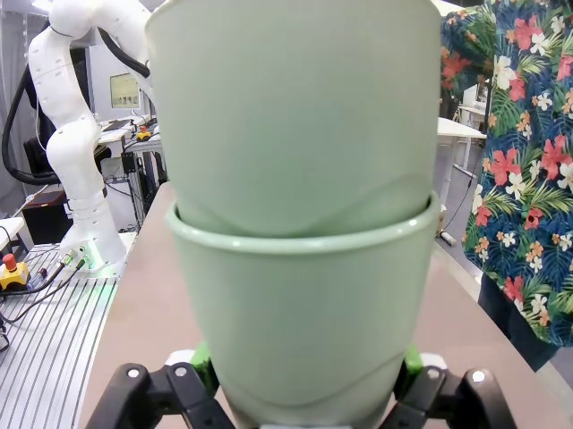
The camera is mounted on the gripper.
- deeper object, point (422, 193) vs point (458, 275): point (458, 275)
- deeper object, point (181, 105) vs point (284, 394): point (284, 394)
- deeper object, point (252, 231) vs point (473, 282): point (473, 282)
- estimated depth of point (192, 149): 6.7 cm
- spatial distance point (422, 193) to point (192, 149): 5.5 cm
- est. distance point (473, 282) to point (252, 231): 225.1 cm
